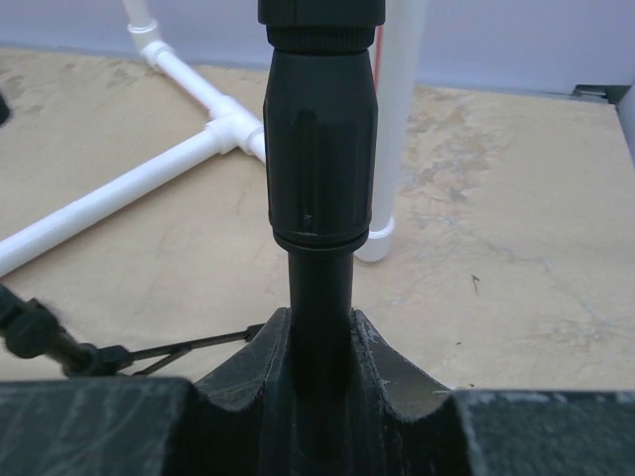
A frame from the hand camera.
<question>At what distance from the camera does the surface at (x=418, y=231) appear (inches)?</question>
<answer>Depth: 15.5 inches.</answer>
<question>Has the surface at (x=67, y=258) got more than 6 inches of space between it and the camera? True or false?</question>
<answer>true</answer>
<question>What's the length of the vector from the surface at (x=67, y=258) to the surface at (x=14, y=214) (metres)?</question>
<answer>I'd say 0.084 metres.</answer>
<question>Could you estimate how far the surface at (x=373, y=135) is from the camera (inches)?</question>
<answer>Depth: 3.6 inches.</answer>
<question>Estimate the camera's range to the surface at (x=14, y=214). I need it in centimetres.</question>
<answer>It's about 41.5 centimetres away.</answer>
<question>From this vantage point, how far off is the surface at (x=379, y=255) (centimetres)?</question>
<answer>35.8 centimetres from the camera.</answer>
